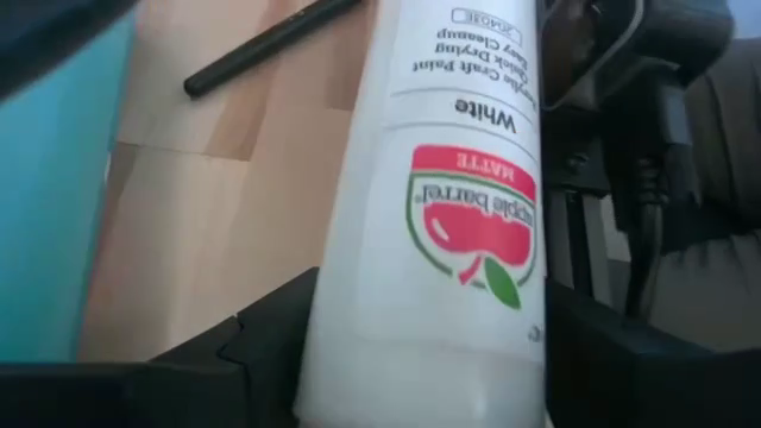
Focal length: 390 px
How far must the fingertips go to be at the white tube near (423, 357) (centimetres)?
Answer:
around 4.6 cm
